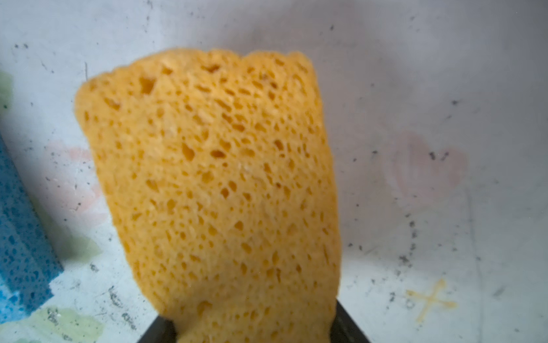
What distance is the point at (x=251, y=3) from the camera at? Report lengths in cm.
9.1 cm.

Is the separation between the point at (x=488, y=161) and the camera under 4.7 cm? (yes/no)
No.

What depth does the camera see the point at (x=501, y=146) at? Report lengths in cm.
10.5 cm.

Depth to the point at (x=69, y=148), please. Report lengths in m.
0.106 m.

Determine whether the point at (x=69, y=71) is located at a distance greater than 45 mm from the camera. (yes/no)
Yes.

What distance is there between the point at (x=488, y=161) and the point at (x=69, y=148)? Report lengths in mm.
200 mm.

